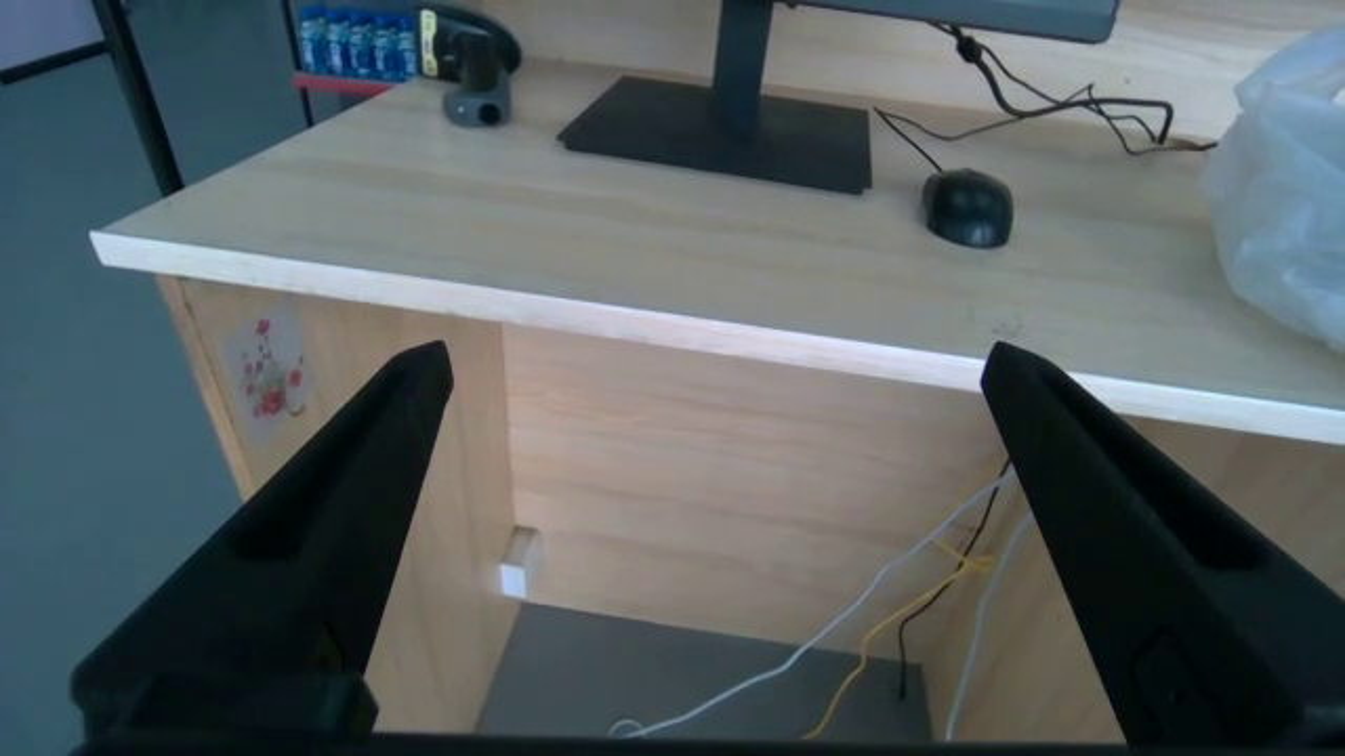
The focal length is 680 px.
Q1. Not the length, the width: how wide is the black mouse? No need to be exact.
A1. 5 cm.

